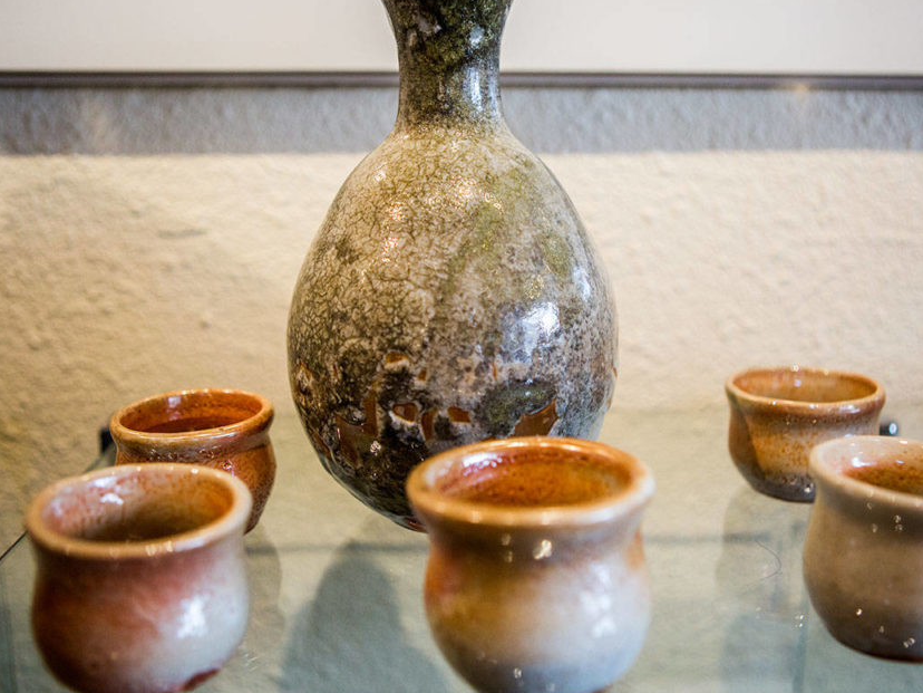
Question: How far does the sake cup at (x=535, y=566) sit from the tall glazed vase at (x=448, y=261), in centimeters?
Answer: 8.6 centimeters

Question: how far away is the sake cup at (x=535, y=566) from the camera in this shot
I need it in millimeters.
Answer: 232 millimeters

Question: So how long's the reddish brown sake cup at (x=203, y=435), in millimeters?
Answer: 49 millimeters

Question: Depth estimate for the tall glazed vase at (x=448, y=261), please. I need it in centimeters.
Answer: 28.0 centimeters

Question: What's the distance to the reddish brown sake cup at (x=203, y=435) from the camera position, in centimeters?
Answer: 30.7 centimeters

